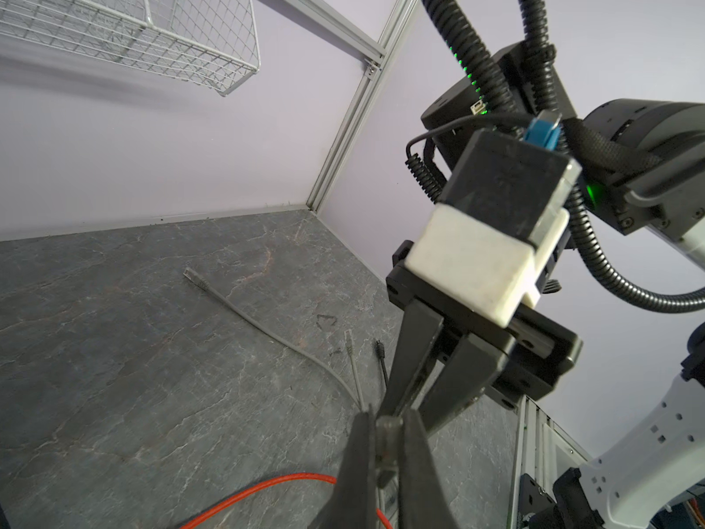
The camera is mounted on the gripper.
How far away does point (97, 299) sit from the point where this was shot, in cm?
40.2 cm.
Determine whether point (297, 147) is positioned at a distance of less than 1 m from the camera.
Yep.
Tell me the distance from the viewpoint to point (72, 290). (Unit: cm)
39.6 cm.
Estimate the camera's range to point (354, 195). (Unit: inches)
32.3 in.
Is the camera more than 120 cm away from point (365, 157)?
Nope.
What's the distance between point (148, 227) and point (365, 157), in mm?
498 mm.
